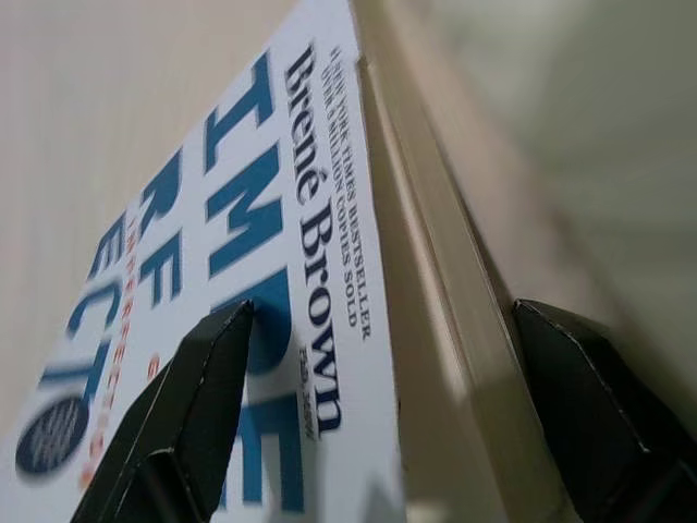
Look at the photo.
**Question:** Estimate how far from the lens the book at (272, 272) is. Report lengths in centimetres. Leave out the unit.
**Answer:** 11.6

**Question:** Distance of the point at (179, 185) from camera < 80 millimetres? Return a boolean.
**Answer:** false

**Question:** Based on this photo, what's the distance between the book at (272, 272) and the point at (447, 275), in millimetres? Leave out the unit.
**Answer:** 46

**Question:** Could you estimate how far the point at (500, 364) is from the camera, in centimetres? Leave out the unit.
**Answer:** 9.1

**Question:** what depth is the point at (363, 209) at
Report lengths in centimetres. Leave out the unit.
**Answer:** 9.8

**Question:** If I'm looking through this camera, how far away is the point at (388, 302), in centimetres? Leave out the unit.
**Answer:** 9.3

